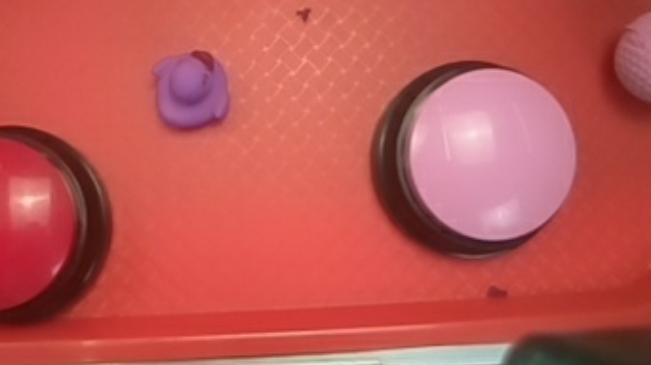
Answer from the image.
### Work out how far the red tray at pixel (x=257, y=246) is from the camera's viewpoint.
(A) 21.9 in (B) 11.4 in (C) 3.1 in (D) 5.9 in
B

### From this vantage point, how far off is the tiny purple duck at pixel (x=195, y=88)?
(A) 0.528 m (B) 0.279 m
B

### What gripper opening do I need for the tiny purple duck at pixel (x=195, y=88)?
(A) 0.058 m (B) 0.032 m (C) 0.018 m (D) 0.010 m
B

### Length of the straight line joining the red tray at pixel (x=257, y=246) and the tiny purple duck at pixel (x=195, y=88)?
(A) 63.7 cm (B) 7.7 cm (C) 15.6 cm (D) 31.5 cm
B

